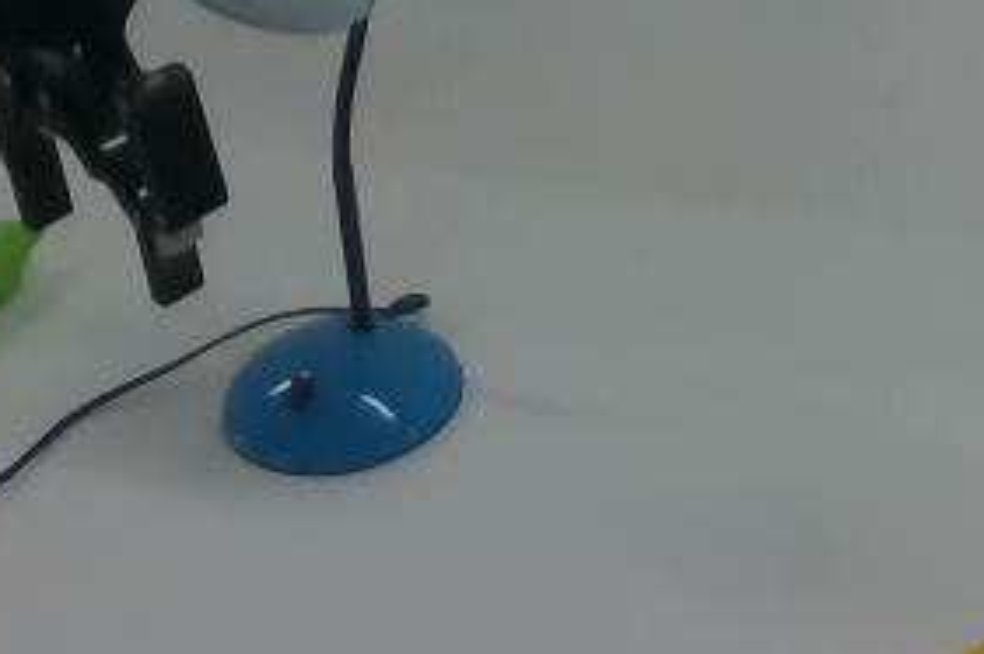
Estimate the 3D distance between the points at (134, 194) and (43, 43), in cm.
6.7
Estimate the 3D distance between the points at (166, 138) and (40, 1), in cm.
6.6
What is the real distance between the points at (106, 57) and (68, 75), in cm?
1.8
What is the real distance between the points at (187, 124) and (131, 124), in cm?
2.1
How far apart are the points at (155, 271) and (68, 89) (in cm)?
7.7
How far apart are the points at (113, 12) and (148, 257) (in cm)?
9.6
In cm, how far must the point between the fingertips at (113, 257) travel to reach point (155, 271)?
5.4
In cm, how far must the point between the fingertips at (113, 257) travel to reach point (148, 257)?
5.6
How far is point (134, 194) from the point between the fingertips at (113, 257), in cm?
7.4
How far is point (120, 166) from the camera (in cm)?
79.7
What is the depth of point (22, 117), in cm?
84.6
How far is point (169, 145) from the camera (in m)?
0.773
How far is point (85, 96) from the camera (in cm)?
78.6
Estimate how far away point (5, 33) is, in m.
0.765
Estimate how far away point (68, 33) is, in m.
0.768
